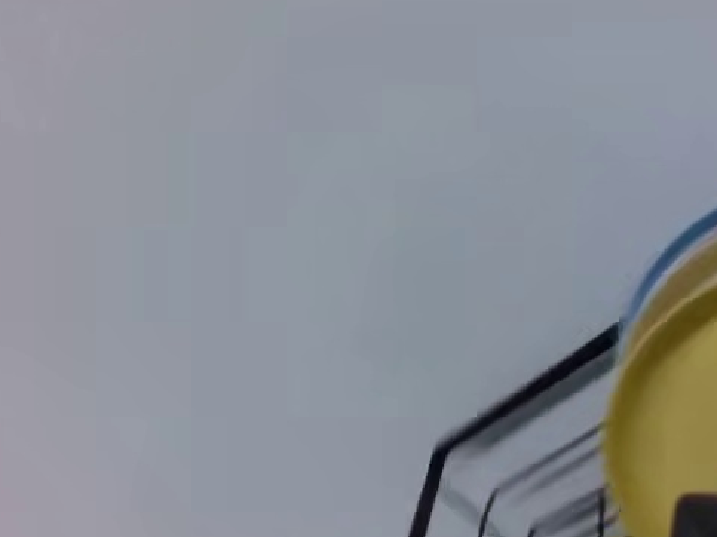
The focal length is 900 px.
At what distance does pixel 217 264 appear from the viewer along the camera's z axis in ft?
1.661

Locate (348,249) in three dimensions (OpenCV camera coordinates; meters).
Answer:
(-0.006, -0.010, 0.482)

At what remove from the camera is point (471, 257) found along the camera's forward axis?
46.5 cm

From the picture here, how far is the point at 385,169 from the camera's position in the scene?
0.462 m

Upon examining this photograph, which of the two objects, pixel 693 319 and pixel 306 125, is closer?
pixel 693 319

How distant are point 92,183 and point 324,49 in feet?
0.508

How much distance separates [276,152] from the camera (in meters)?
0.475

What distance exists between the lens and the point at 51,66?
49.2cm

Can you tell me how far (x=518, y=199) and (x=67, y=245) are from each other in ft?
0.853

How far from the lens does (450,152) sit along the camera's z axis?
450 millimetres

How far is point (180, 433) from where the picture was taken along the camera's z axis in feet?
1.811

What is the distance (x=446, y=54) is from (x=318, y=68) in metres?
0.064

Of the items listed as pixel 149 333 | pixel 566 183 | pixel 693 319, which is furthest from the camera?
pixel 149 333

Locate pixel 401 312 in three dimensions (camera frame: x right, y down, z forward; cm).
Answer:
(2.3, 2.4, 48.7)

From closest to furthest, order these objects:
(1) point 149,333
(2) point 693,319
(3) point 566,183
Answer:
(2) point 693,319 → (3) point 566,183 → (1) point 149,333

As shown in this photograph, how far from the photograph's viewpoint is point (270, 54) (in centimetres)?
45.8

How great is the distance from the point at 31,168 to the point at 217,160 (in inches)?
4.42

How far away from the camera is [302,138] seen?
18.45 inches

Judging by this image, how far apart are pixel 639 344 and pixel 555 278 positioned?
0.116m

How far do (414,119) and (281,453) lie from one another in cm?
21.8

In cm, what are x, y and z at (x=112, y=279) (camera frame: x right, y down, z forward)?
(-14.3, 0.7, 52.7)

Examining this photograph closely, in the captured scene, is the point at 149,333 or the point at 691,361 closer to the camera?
the point at 691,361

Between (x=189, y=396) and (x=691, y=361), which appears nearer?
(x=691, y=361)
